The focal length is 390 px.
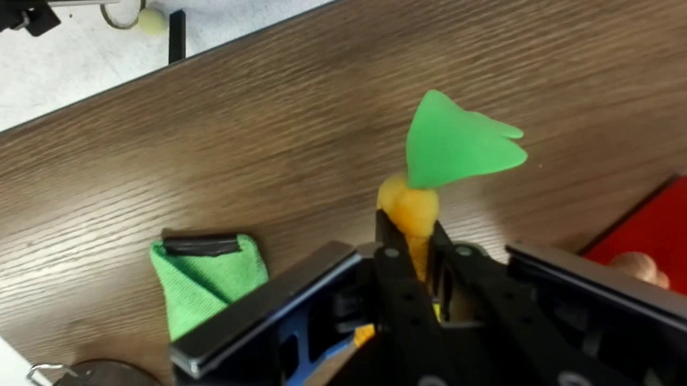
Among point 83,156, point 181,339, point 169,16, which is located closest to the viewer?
point 181,339

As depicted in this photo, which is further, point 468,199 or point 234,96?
point 468,199

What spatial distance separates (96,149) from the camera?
0.767 feet

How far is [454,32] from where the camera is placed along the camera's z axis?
197 millimetres

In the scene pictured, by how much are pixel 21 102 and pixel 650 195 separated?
126.4cm

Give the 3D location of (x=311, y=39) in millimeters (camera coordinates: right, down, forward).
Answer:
(-16, -80, 202)

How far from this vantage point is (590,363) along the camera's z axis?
7.4 centimetres

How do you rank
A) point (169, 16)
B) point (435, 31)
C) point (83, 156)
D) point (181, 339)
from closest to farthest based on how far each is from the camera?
point (181, 339)
point (435, 31)
point (83, 156)
point (169, 16)

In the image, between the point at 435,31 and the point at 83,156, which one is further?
the point at 83,156

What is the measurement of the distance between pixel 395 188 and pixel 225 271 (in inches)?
6.25

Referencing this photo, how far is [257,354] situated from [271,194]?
0.165 meters

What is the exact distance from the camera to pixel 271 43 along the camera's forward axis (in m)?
0.204

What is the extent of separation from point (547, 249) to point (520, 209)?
12.7cm

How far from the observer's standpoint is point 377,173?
0.236 m

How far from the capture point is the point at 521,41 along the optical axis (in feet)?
0.652

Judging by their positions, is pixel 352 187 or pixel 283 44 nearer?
pixel 283 44

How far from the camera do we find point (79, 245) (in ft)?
0.878

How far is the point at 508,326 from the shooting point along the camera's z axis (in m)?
0.087

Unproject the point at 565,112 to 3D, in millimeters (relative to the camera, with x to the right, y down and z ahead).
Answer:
(122, -45, 215)

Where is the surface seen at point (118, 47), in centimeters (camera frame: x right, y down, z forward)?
(-52.6, -34.3, 92.3)

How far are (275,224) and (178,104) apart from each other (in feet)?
0.299

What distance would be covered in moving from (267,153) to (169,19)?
2.679 feet

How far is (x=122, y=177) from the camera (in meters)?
0.242
